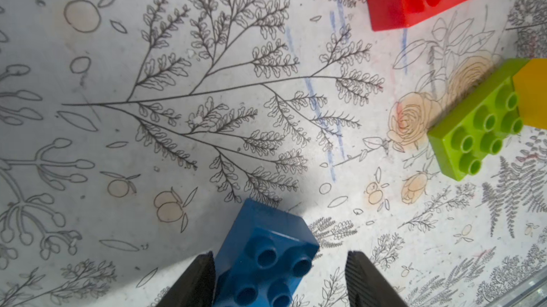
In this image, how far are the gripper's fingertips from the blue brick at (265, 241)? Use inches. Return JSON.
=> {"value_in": 0.5}
